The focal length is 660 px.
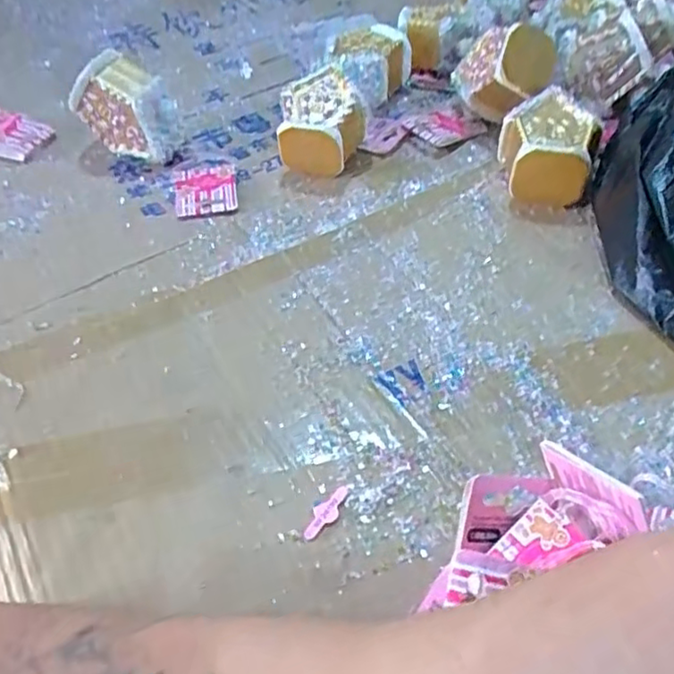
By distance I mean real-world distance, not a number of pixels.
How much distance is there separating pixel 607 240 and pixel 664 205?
49mm

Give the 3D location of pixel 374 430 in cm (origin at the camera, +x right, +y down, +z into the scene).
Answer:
(2.0, 5.0, 35.3)

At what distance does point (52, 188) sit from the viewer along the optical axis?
51.1 cm

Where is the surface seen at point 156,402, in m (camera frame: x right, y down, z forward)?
(-0.101, 0.037, 0.371)

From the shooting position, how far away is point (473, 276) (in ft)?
1.415

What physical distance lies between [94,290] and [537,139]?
31.5cm

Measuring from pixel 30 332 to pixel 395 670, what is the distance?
0.350 m

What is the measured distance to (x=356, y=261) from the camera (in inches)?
17.59

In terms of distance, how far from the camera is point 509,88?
0.515 metres

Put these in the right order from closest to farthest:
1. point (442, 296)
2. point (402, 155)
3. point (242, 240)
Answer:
1. point (442, 296)
2. point (242, 240)
3. point (402, 155)

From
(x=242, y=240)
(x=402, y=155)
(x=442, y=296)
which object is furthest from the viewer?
(x=402, y=155)

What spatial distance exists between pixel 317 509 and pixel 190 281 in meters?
0.189

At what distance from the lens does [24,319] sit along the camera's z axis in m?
0.424

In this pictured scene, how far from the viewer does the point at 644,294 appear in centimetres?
39.8

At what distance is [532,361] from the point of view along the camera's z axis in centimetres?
38.2

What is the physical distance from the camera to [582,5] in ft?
1.954

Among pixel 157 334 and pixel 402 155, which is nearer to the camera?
pixel 157 334

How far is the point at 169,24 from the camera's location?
71.9 centimetres

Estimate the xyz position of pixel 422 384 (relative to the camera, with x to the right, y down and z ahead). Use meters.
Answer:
(0.048, 0.027, 0.374)

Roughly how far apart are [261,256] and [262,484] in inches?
7.22

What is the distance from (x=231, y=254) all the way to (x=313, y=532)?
0.218 meters

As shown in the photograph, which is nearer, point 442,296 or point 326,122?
point 442,296
